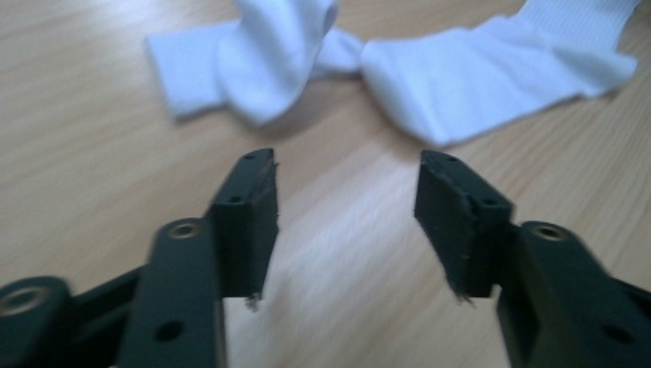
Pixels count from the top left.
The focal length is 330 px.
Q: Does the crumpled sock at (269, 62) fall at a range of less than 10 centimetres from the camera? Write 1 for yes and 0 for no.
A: 0
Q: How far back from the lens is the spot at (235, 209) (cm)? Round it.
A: 8 centimetres
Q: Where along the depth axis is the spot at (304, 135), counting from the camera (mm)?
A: 182 millimetres
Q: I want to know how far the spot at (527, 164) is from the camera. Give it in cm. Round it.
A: 18 centimetres
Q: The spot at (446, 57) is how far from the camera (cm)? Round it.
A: 22 centimetres
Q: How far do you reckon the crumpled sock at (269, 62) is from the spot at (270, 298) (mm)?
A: 126 millimetres
